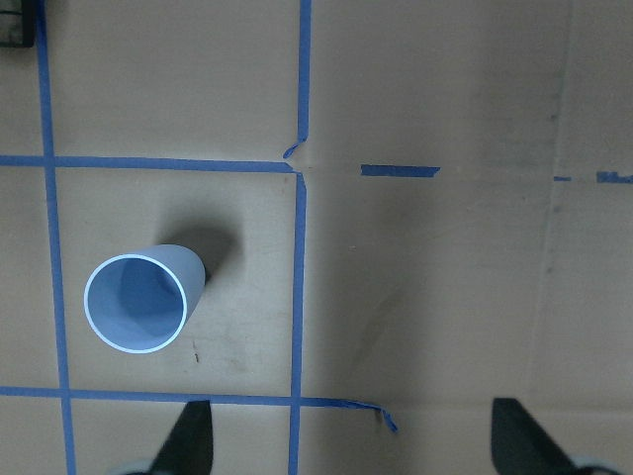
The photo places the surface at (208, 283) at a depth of 45.6 centimetres.
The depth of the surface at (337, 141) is 42.9 centimetres.
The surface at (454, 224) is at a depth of 44.1 centimetres.
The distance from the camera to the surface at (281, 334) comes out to 46.4 centimetres.
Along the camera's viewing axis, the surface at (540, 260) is 44.6 centimetres out.
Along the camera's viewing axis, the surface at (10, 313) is 46.4 centimetres out.
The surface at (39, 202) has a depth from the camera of 44.3 centimetres.
